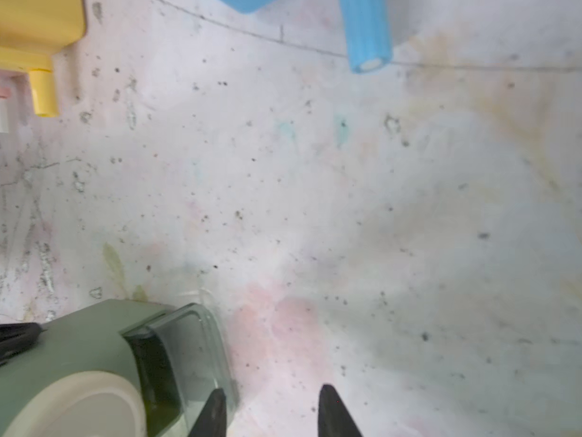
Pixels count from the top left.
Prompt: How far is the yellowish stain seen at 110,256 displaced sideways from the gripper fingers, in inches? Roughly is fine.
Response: left 4 in

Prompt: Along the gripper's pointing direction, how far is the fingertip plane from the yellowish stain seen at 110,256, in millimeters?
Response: about 95 mm

